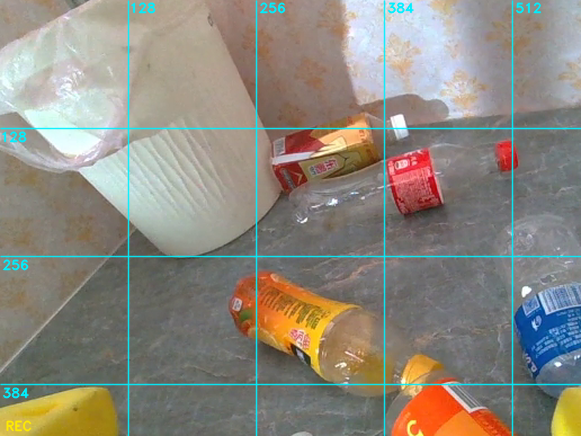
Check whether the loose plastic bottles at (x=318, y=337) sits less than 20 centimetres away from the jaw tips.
no
